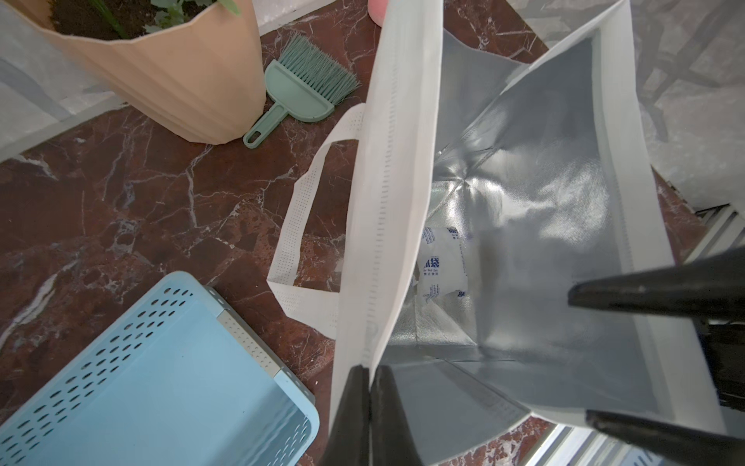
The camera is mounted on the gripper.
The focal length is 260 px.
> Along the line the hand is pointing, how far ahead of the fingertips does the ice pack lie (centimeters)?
24cm.
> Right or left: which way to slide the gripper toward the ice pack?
Right.
